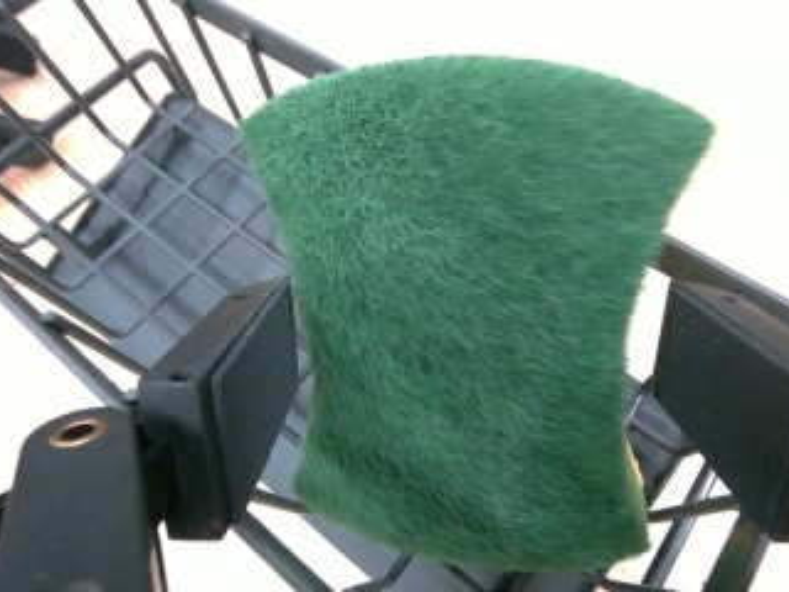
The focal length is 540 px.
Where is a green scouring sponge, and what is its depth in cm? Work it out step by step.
Position in the image: (467, 307)
Edge pixels: (410, 551), (490, 57)
Apparent size = √((490 − 410)² + (551 − 57)²) = 500 px
True size ≈ 9.1 cm
Depth = focal length × true size / apparent size = 540 × 9.1 / 500 = 9.8 cm
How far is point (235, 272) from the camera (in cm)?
19.0
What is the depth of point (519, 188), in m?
0.09
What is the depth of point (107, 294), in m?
0.19
